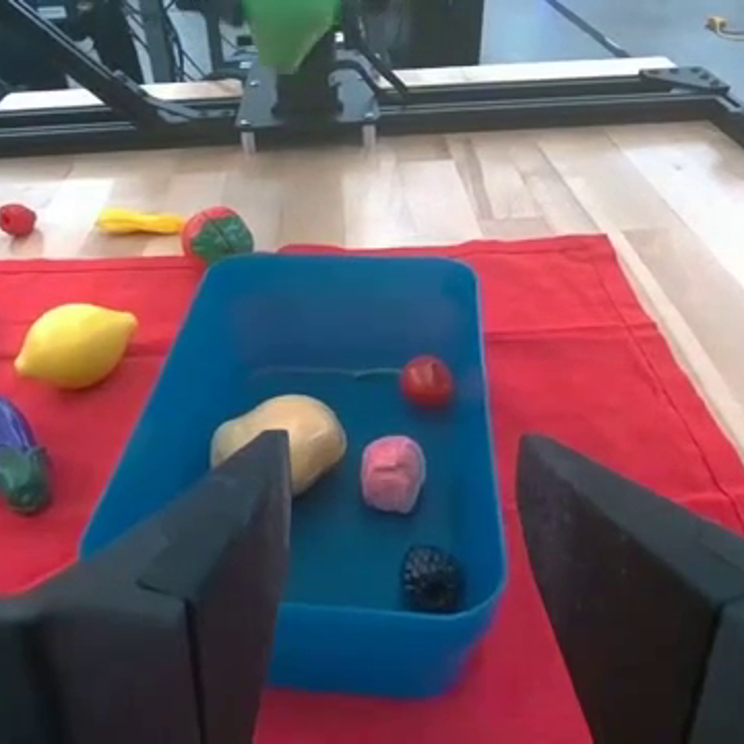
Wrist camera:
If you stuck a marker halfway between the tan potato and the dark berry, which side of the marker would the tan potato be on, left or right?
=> left
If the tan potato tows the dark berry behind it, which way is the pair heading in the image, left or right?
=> left
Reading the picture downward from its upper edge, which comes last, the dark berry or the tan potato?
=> the dark berry
